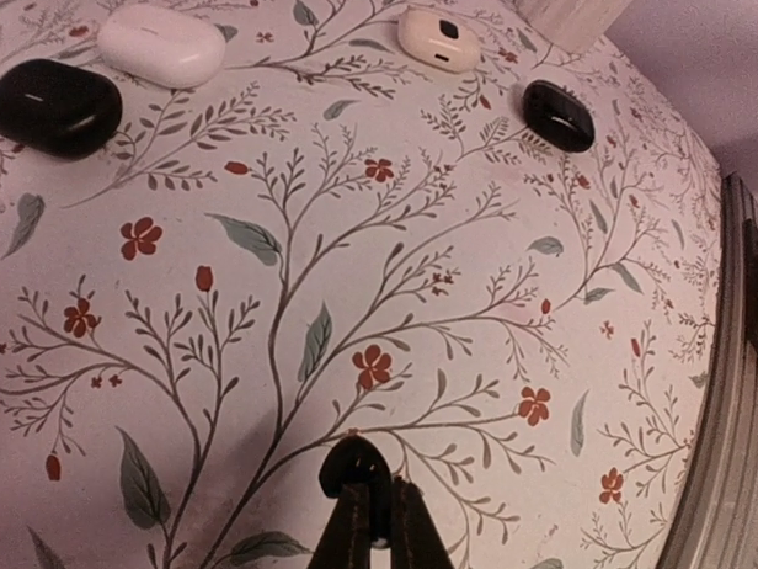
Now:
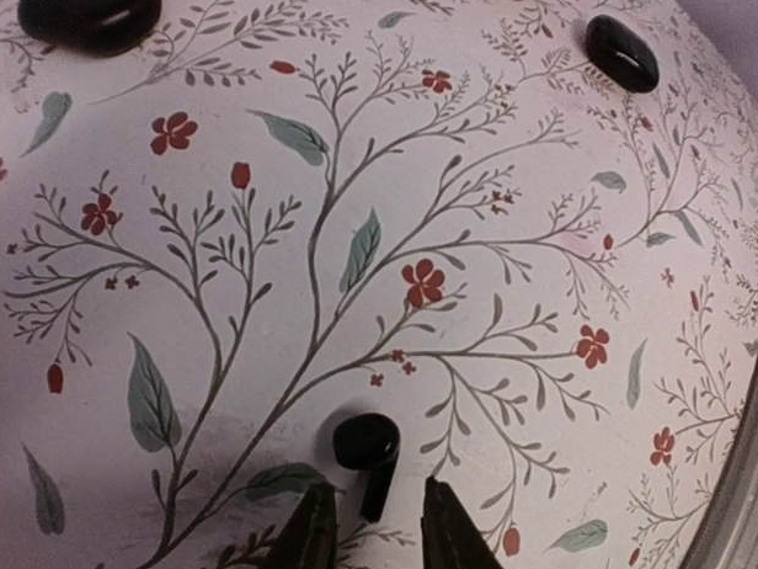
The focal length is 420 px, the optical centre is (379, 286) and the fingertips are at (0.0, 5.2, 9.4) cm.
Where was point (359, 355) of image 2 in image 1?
[319, 435]
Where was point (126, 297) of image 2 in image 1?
[111, 394]
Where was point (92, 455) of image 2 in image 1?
[93, 534]
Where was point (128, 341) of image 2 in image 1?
[117, 434]
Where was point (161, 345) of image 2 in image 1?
[146, 436]
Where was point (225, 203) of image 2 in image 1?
[192, 306]
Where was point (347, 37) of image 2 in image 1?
[295, 132]
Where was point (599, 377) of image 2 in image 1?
[542, 432]
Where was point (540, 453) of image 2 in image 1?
[490, 506]
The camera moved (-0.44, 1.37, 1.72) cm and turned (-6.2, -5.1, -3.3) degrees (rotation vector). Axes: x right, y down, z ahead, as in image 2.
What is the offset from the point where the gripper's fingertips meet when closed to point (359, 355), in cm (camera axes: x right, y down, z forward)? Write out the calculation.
In image 1: (319, 435)
Lens distortion: too large to triangulate
Estimated depth ≈ 12.0 cm
Right of the camera = (x − centre x) × depth ÷ focal length = (359 − 379) × 12.0 ÷ 420 = -0.6 cm
Down from the camera = (y − centre y) × depth ÷ focal length = (355 − 286) × 12.0 ÷ 420 = 2.0 cm
From the fingertips = (right, down, depth) − fingertips = (-0.6, 2.0, 12.0) − (0.0, 5.2, 9.4) = (-0.6, -3.2, 2.6) cm
Would the fingertips close on that exact spot? no
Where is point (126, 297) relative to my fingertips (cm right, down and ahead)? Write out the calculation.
In image 1: (111, 394)
Lens distortion: too large to triangulate
Estimated depth ≈ 10.4 cm
Right of the camera ≈ -7.1 cm
Down from the camera ≈ 0.3 cm
From the fingertips = (right, down, depth) − fingertips = (-7.1, 0.3, 10.4) − (0.0, 5.2, 9.4) = (-7.1, -4.9, 1.0) cm
Would the fingertips close on that exact spot? no
